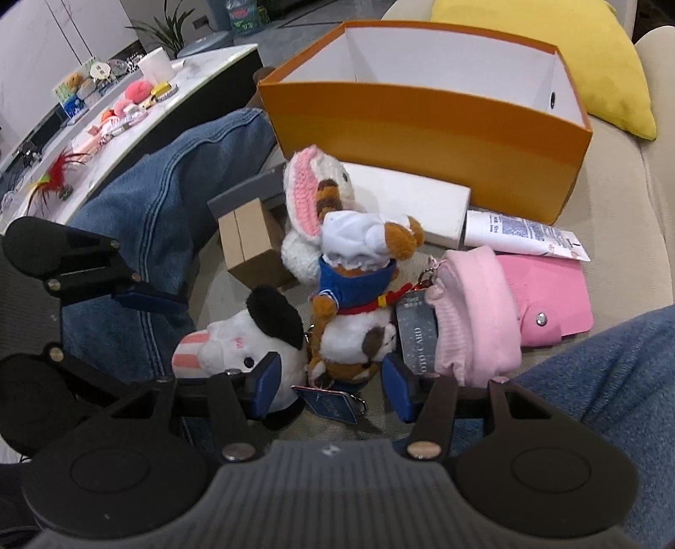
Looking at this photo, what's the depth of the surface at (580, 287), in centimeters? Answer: 21.4 centimeters
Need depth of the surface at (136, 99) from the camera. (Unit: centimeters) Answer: 62.5 centimeters
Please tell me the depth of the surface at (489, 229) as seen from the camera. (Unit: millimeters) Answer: 234 millimeters
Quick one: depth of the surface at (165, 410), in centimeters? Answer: 6.7 centimeters
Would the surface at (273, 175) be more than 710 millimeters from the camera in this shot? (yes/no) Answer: no
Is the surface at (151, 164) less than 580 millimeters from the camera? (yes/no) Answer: yes
